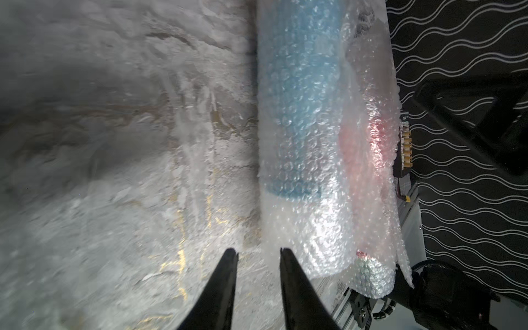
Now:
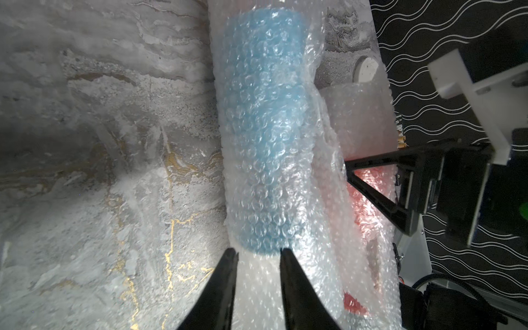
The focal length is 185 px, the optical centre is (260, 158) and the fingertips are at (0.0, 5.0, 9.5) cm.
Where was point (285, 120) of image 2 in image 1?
[323, 82]
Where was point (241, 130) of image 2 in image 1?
[283, 90]
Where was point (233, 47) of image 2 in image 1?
[282, 20]
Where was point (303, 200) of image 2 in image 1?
[333, 150]
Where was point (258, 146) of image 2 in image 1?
[299, 103]
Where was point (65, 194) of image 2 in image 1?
[138, 129]
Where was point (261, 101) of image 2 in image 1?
[304, 66]
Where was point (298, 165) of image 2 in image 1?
[331, 121]
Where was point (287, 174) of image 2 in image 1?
[322, 128]
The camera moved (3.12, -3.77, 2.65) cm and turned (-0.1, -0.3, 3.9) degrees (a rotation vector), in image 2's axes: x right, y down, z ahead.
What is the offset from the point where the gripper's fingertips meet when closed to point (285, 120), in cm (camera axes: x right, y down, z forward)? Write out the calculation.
Match in image 1: (323, 82)
Lens distortion: small, but non-square pixels can throw off triangulation
Estimated depth ≈ 13.2 cm
Right of the camera = (x − centre x) × depth / focal length = (285 − 260) × 13.2 / 185 = 1.8 cm
Down from the camera = (y − centre y) × depth / focal length = (120 − 158) × 13.2 / 185 = -2.7 cm
From the fingertips = (right, down, depth) − fingertips = (1.8, -2.7, 13.2) − (0.0, 5.0, 9.5) = (1.8, -7.7, 3.7) cm
Between the fingers? no
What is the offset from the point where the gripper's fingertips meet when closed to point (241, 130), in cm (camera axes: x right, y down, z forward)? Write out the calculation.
Match in image 1: (283, 90)
Lens distortion: small, but non-square pixels can throw off triangulation
Estimated depth ≈ 13.5 cm
Right of the camera ≈ -1.5 cm
Down from the camera ≈ -1.9 cm
From the fingertips = (right, down, depth) − fingertips = (-1.5, -1.9, 13.5) − (0.0, 5.0, 9.5) = (-1.5, -6.9, 4.0) cm
Between the fingers? no
